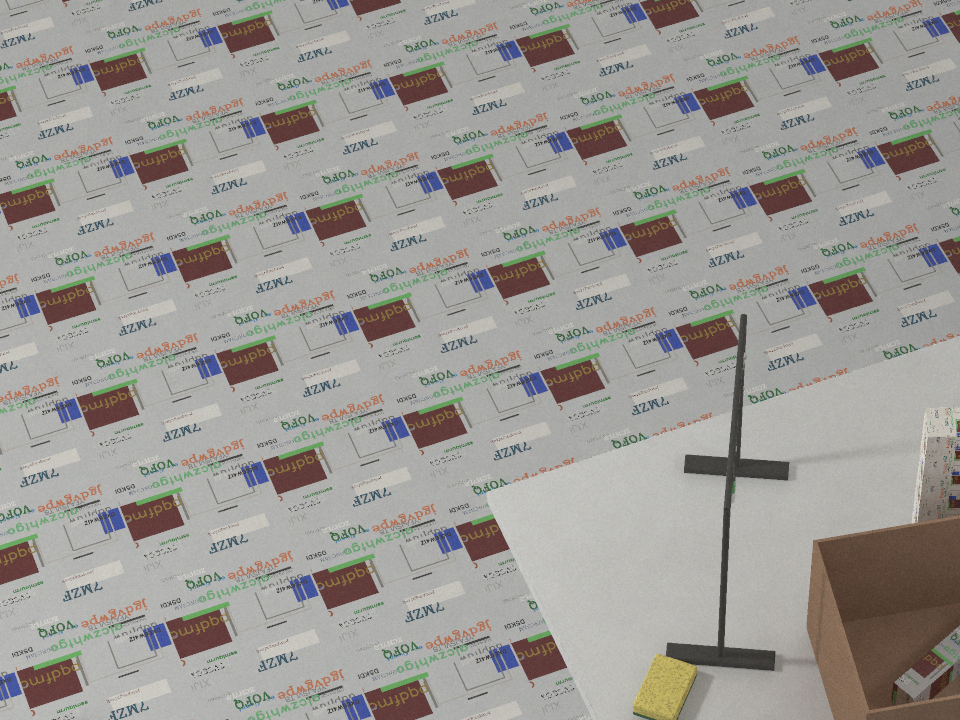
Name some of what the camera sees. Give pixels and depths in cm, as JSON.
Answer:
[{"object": "sponge", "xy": [664, 689], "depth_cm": 479.9}]

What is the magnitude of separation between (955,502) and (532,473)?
1.449m

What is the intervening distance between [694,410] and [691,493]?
1218 millimetres

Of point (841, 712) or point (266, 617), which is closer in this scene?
point (841, 712)

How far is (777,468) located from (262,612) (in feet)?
4.267

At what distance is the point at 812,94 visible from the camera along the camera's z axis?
6769 mm

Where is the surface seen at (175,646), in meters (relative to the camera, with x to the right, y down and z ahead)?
(-0.550, 0.517, 5.959)

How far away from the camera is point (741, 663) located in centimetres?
483.9

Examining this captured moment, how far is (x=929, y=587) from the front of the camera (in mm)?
4859

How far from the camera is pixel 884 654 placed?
4851 mm

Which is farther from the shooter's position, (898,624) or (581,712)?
(581,712)

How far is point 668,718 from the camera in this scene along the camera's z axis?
15.655ft

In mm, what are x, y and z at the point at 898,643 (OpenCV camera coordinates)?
(617, 418, 4863)

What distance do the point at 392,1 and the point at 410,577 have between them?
1490 mm

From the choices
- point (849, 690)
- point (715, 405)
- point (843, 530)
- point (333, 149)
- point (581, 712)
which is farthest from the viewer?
point (333, 149)

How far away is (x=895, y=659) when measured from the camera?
15.896 feet

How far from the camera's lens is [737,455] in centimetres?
504.1

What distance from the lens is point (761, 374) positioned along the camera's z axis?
248.47 inches
